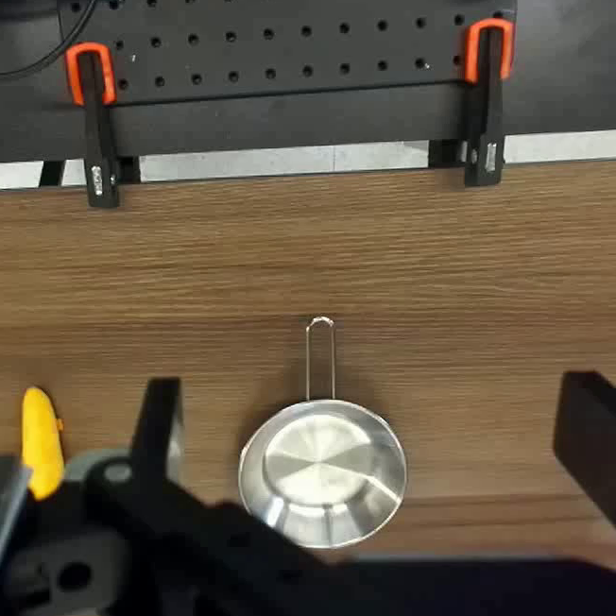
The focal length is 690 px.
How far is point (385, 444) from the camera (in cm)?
56.1
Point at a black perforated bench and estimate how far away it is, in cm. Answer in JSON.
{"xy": [291, 55], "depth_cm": 46.6}
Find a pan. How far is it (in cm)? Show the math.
Location: (321, 466)
Edges: (277, 411), (406, 479)
Apparent size = sqrt((406 - 277)**2 + (479 - 411)**2) = 146 px
True size ~ 11.7 cm
Depth = focal length * true size / apparent size = 690 * 11.7 / 146 = 55.3 cm
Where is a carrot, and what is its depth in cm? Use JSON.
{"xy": [39, 436], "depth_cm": 53.5}
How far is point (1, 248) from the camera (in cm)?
52.5
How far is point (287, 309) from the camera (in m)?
0.540
